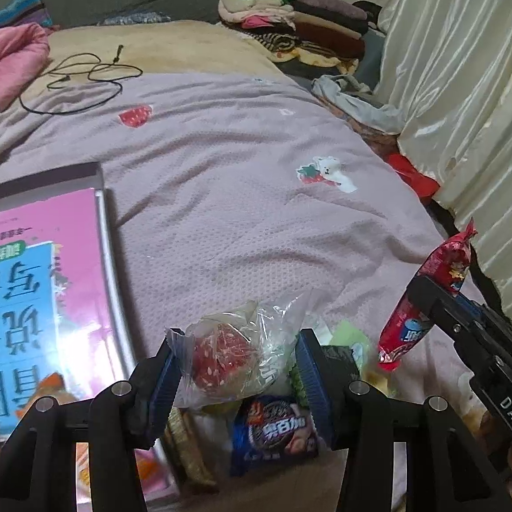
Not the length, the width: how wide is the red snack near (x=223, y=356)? 1.0 inches
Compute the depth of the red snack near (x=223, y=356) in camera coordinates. 4.1 inches
